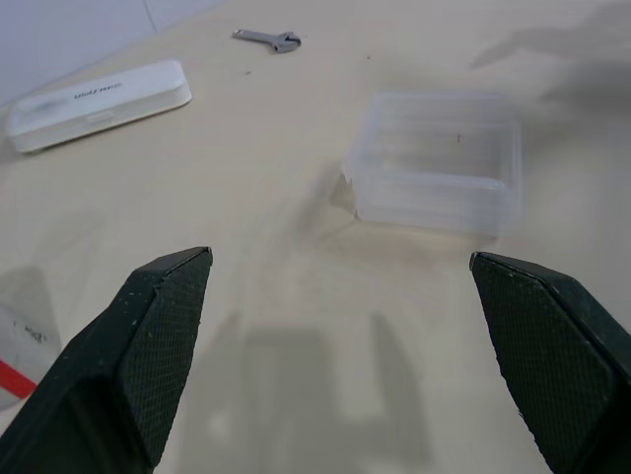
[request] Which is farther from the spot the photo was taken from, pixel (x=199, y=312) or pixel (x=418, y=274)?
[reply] pixel (x=418, y=274)
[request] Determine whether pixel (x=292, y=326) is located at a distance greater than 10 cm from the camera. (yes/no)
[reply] yes
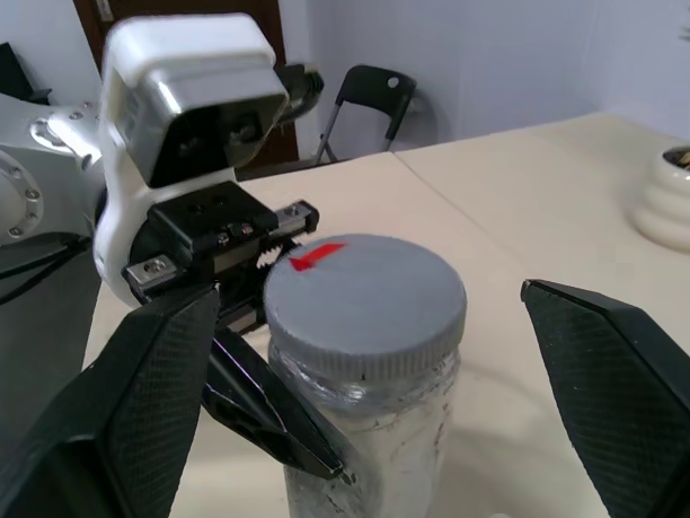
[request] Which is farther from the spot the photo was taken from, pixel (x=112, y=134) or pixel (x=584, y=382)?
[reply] pixel (x=112, y=134)
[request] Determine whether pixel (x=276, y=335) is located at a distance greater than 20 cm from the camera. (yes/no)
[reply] no
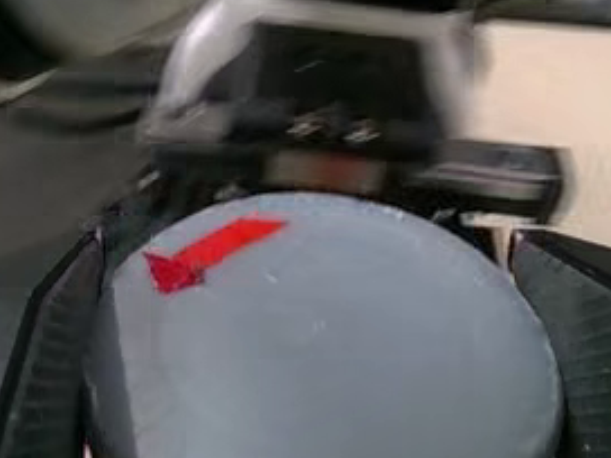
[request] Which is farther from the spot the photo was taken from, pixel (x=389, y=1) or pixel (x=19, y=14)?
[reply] pixel (x=19, y=14)
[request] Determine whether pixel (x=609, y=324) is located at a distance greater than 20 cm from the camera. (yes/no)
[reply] no
